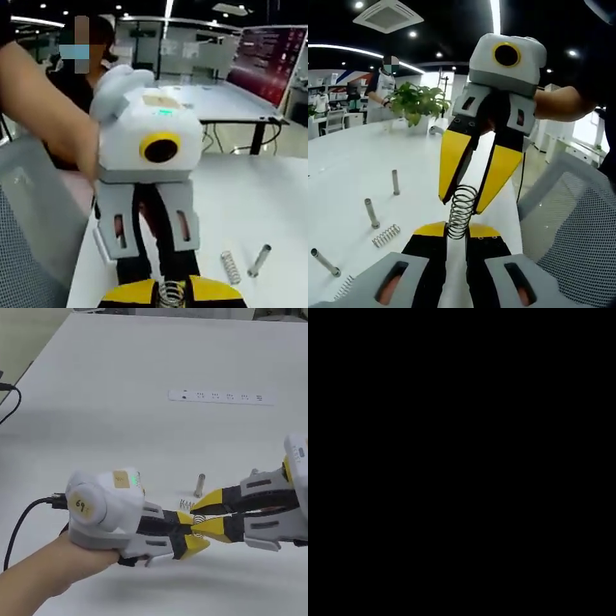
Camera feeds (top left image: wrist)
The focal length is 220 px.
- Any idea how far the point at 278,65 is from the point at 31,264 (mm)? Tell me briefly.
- Taking depth into account, the point at 278,65 and the point at 31,264 are 626 millimetres apart.
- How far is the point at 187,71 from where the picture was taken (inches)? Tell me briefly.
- The range from the camera to the point at 187,71 is 215.2 inches.
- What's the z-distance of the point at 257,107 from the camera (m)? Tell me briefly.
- From where the picture was taken, the point at 257,107 is about 0.511 metres away.
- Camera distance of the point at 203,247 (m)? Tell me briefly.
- In camera coordinates, the point at 203,247 has a depth of 0.303 metres.
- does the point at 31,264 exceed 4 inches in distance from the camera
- Yes
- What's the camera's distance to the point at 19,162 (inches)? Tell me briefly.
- Seen from the camera, the point at 19,162 lies at a depth of 10.0 inches.
